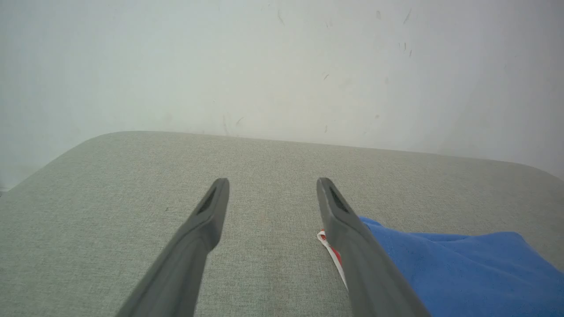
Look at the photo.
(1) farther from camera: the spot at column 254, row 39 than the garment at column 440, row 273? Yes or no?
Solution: Yes.
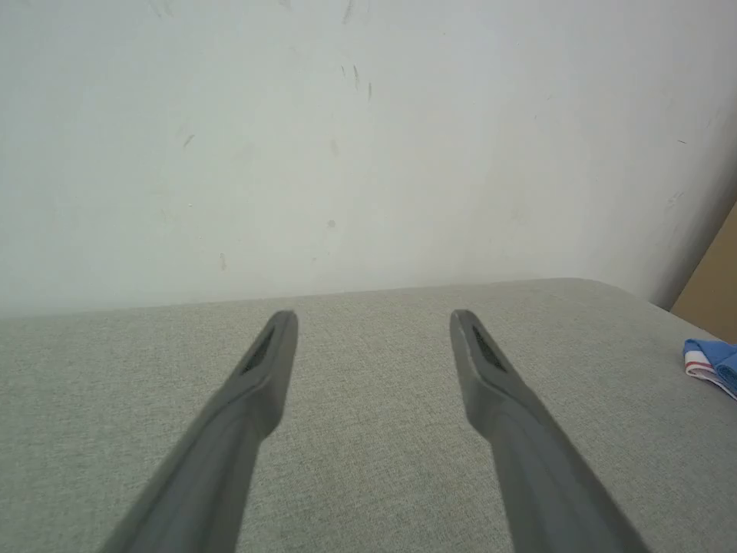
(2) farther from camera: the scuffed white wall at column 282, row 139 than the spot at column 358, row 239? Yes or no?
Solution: No.
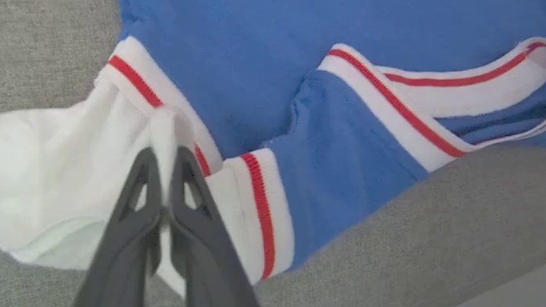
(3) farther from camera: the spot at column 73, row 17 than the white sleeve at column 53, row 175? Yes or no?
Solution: Yes.
